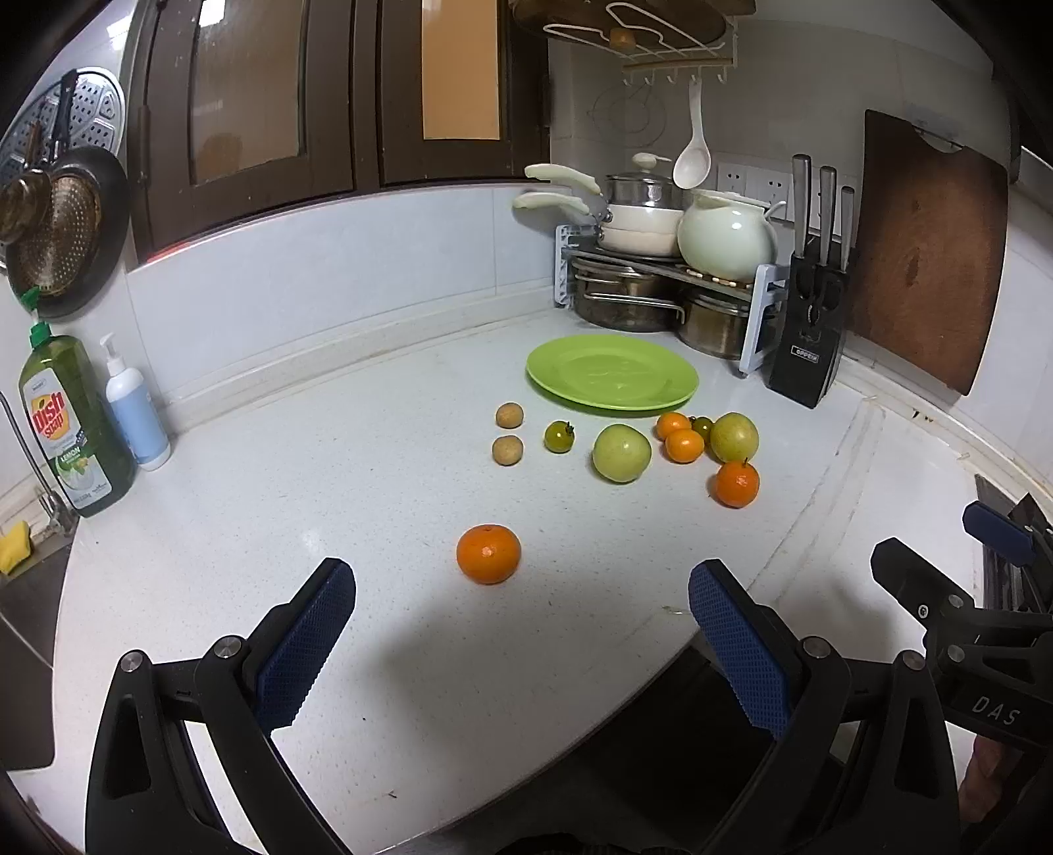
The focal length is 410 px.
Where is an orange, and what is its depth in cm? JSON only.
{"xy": [487, 550], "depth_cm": 25.2}
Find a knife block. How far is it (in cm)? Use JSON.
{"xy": [809, 348], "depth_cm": 43.4}
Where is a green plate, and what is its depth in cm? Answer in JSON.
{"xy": [609, 372], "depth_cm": 52.3}
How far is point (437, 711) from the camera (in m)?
0.19
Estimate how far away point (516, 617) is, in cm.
24.4
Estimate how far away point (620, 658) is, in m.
0.22
